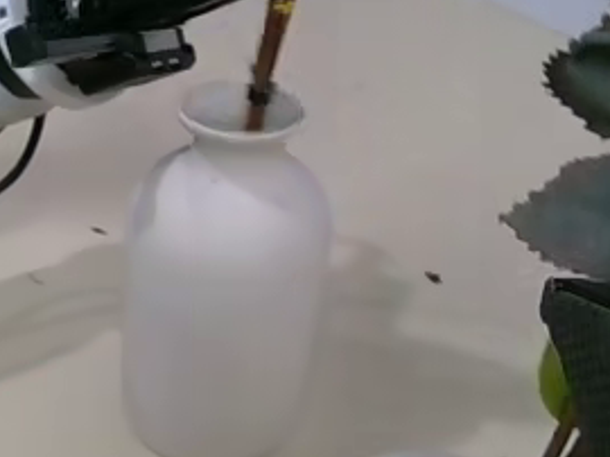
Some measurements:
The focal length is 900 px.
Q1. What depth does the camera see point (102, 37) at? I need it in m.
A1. Roughly 0.293 m.

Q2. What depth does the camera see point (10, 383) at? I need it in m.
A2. Roughly 0.360 m.

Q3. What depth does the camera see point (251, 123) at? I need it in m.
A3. Roughly 0.301 m.

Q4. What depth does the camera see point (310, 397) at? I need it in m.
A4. Roughly 0.382 m.

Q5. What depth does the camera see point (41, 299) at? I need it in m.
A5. Roughly 0.406 m.

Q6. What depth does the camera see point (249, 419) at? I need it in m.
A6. Roughly 0.327 m.

